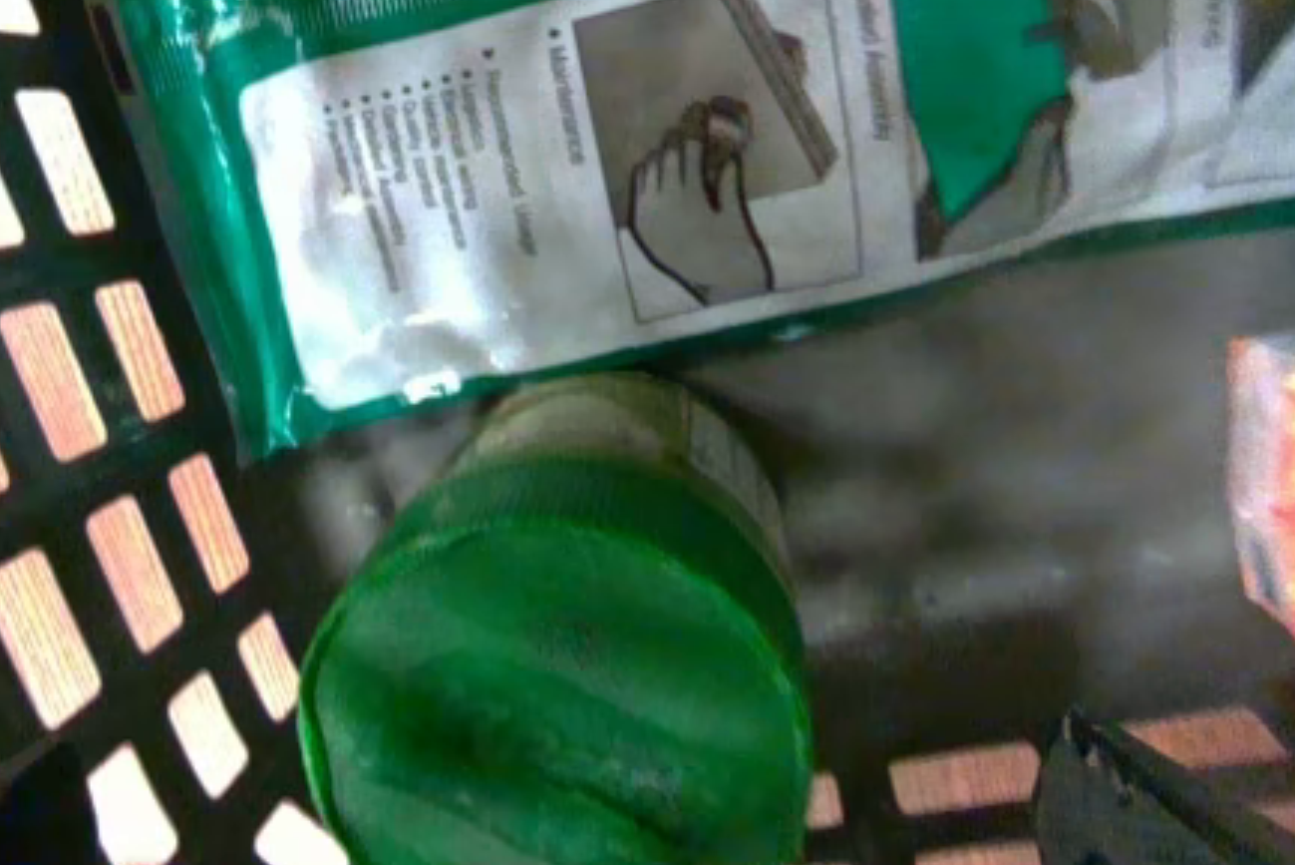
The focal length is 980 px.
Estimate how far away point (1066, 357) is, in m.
0.175
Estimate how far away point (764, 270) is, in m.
0.165
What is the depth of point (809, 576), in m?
0.197
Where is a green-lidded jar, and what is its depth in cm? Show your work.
Location: (554, 722)
Opposite edges: (301, 717), (801, 645)
Size in pixels = sqrt((801 - 301)^2 + (717 - 645)^2) = 505 px
Real size ≈ 6.5 cm
Depth = focal length * real size / size in pixels = 980 * 6.5 / 505 = 12.6 cm
